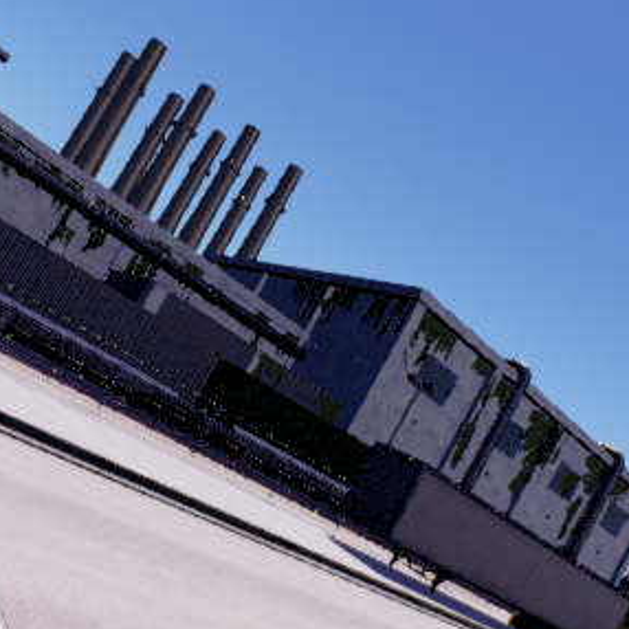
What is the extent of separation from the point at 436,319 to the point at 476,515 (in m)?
26.4

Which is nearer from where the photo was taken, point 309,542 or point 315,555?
point 315,555

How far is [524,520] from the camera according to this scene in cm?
5992

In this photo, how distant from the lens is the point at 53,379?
2307 cm

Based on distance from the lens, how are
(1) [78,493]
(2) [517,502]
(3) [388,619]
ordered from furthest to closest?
1. (2) [517,502]
2. (3) [388,619]
3. (1) [78,493]

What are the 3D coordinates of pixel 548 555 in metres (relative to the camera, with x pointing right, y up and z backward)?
(9.04, -9.51, -27.31)

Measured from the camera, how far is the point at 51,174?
42085mm

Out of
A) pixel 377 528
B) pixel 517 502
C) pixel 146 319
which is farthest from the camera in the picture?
pixel 517 502

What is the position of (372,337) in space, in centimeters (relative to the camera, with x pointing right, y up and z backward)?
(396, -191, -5033)

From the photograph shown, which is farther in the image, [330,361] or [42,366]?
[330,361]

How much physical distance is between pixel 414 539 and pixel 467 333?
29.1 meters

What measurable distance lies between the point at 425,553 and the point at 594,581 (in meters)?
10.2

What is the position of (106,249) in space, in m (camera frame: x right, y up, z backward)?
(-13.67, 4.01, -45.68)

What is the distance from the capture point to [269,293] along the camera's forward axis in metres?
63.0

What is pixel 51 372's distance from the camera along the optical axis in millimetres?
23044

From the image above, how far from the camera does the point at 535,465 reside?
58.8 meters

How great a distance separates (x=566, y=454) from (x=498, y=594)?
127 ft

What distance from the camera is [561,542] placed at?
63.7 meters

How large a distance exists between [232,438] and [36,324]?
12503 mm

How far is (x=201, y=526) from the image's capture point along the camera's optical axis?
13.2m

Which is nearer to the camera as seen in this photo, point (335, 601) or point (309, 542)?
point (335, 601)

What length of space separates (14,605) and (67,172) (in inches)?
1629

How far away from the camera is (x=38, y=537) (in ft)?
23.1
